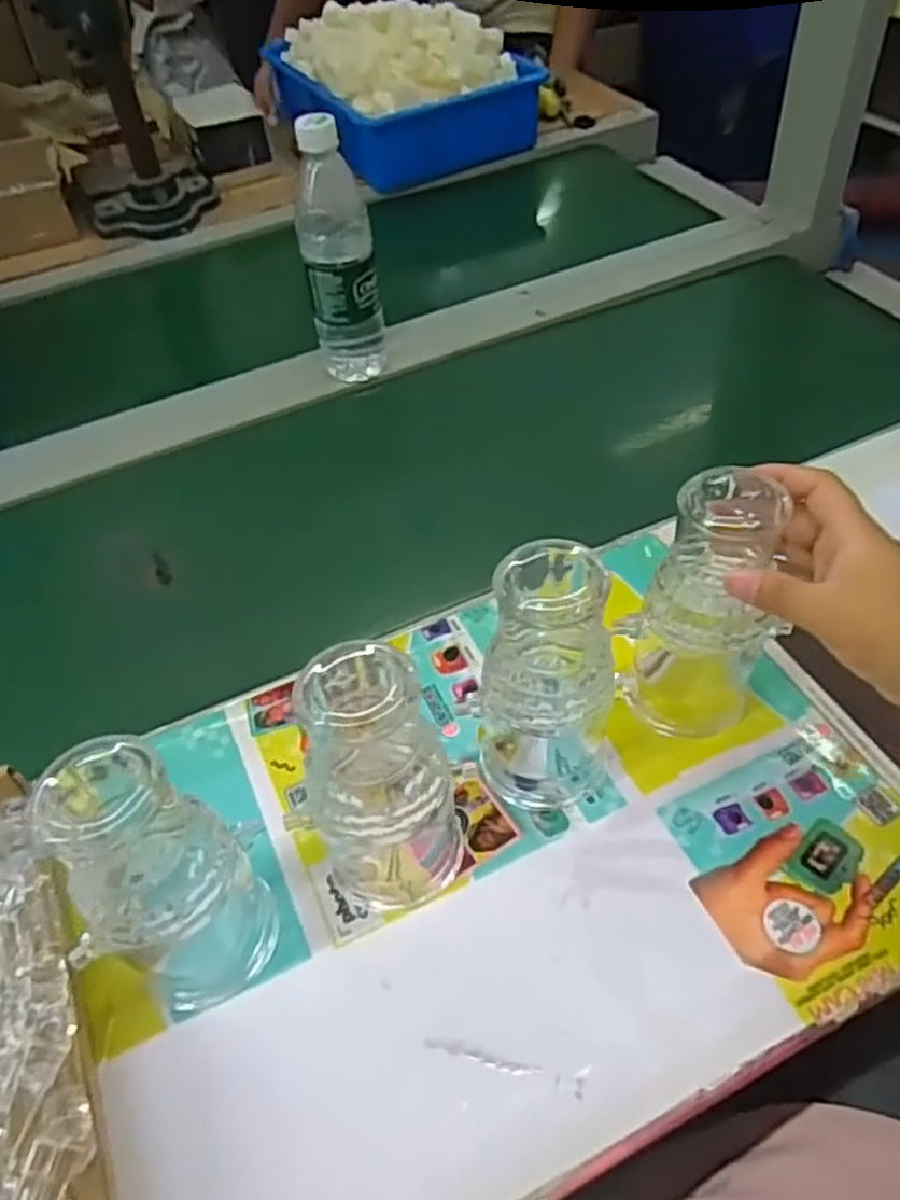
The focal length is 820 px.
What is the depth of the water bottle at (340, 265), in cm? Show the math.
Endpoints: (310, 113), (363, 382)
Actual span ≈ 24.3 cm
Span in pixels = sqrt((363 - 310)^2 + (382 - 113)^2) = 274 px
Distance from the camera = focal length * actual span / span in pixels = 820 * 24.3 / 274 = 72.7 cm
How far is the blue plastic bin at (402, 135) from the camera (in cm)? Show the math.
Endpoints: (267, 60), (548, 77)
Actual span ≈ 40.5 cm
Span in pixels = sqrt((548 - 267)^2 + (77 - 60)^2) = 282 px
Distance from the camera = focal length * actual span / span in pixels = 820 * 40.5 / 282 = 117.8 cm
